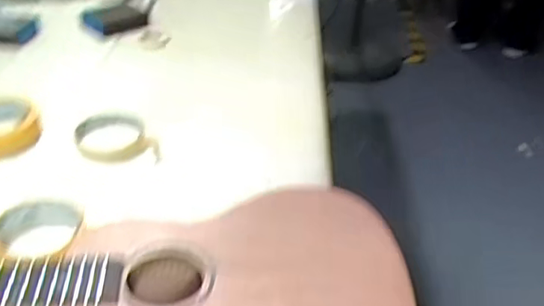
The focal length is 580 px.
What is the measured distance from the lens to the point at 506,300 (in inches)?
80.29

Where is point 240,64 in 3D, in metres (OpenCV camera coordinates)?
(-0.046, -0.133, 0.866)

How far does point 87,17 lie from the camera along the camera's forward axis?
966 millimetres

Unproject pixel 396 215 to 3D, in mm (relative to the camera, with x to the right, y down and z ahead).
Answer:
(437, 219, 2030)

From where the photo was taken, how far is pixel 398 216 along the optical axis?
2025mm

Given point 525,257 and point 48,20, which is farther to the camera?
point 525,257

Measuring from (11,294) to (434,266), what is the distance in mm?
1800

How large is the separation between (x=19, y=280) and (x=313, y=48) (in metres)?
0.591

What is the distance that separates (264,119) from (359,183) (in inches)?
50.83

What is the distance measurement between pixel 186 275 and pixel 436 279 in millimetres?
1687

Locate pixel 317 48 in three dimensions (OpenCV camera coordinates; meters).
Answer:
(0.072, -0.167, 0.926)

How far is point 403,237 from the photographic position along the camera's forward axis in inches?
79.88

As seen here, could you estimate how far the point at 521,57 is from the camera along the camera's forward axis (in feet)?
7.403

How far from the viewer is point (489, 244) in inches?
78.90

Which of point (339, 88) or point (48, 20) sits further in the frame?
point (339, 88)

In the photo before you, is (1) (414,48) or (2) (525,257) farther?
(1) (414,48)

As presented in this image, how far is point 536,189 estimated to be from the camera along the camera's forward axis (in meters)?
1.894

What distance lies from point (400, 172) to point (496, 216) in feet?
1.151

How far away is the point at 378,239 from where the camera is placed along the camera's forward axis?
48.6cm

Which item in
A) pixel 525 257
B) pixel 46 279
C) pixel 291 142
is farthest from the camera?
pixel 525 257

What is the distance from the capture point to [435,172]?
2.029m

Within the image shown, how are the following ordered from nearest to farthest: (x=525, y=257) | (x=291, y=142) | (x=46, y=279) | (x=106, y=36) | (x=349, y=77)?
(x=46, y=279) → (x=291, y=142) → (x=106, y=36) → (x=525, y=257) → (x=349, y=77)

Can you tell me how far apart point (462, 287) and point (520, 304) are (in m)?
0.204
